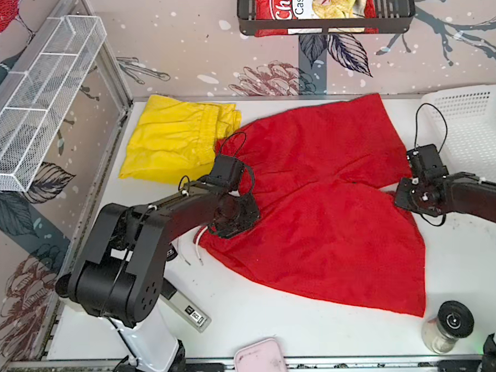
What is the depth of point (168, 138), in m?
1.110
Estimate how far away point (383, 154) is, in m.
1.091
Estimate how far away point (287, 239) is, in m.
0.927
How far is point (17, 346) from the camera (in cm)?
79.9
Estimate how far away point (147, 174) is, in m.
1.023
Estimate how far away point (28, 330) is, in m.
0.831
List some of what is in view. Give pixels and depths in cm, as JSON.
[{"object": "grey white remote device", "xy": [181, 305], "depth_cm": 80.5}, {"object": "jar with black lid", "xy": [452, 321], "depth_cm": 71.3}]
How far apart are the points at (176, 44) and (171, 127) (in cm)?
23.7
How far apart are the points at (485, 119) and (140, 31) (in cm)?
101.8
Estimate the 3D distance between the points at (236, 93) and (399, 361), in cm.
85.4
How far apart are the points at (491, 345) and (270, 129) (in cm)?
71.5
